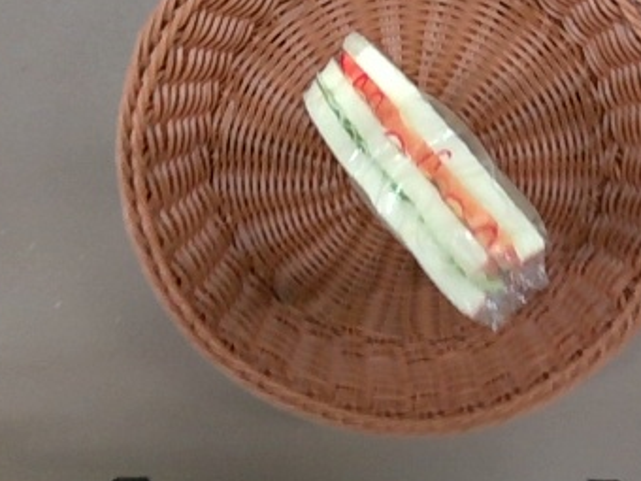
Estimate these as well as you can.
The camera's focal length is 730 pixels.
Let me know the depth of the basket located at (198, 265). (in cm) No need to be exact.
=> Approximately 41 centimetres.
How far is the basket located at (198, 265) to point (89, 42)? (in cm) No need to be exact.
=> Approximately 13 centimetres.
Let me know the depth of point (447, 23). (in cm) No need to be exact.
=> Approximately 37 centimetres.
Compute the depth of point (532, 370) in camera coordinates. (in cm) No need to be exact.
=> Approximately 40 centimetres.
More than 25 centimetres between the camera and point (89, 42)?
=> Yes.
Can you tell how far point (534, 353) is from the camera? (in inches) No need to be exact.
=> Approximately 16 inches.
